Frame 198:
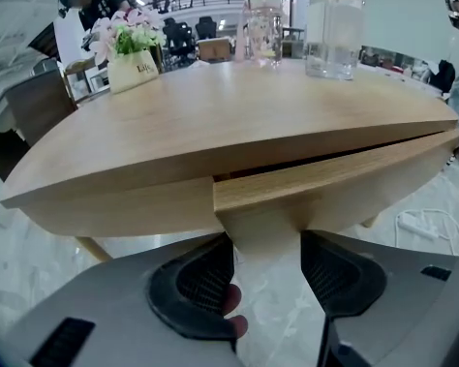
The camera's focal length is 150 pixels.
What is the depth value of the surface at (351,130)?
2.0 in
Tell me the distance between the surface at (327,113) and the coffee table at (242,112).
1.9 in
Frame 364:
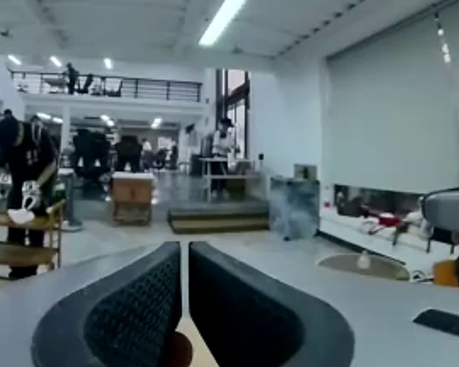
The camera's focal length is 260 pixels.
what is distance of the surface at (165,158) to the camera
209.5 in
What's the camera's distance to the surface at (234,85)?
204.4 in
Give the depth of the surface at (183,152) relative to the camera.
210.3 in
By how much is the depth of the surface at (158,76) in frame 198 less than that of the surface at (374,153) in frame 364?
103.0 in
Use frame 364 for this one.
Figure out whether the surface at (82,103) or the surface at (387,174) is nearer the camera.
the surface at (387,174)
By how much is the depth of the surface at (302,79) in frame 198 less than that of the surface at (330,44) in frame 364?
112.8 in
